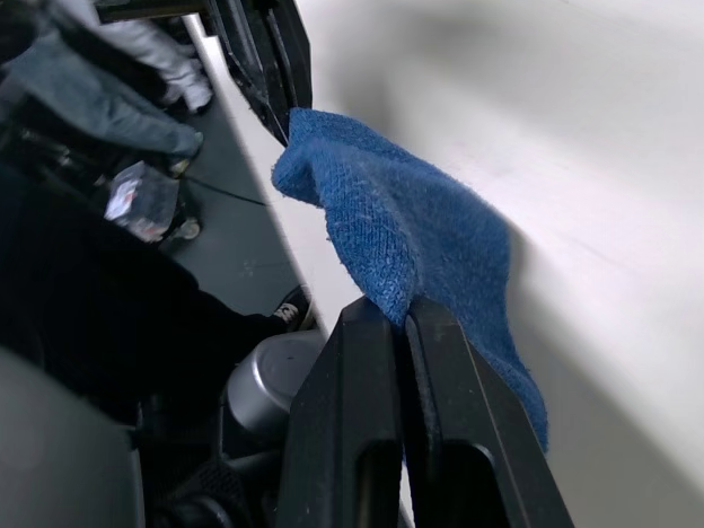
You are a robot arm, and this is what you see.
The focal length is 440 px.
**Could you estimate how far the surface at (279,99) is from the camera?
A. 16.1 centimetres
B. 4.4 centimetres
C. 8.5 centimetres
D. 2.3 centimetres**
A. 16.1 centimetres

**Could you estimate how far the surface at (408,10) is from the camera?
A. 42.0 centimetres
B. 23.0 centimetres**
B. 23.0 centimetres

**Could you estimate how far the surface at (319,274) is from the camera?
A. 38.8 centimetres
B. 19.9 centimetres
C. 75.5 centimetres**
B. 19.9 centimetres

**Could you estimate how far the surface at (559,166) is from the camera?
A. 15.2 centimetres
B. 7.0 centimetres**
A. 15.2 centimetres

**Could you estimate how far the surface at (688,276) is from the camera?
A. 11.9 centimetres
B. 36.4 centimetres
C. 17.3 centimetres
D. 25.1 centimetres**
A. 11.9 centimetres

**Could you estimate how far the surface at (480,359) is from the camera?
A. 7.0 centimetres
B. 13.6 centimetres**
A. 7.0 centimetres

